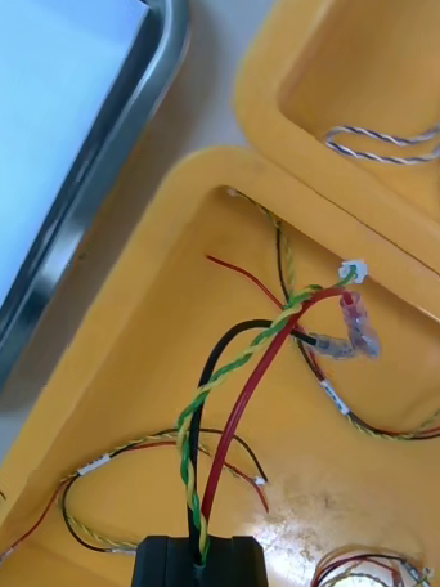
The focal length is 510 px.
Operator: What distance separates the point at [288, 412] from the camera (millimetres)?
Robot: Close to 291 millimeters.
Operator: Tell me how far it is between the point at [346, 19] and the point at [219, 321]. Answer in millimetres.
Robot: Close to 156 millimeters.
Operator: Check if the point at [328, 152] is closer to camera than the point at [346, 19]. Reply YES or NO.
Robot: YES
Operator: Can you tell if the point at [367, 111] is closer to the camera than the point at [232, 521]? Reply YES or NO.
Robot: YES
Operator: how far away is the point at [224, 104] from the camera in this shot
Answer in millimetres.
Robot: About 246 millimeters.
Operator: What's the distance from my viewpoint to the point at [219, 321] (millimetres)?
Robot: It's 276 millimeters away.
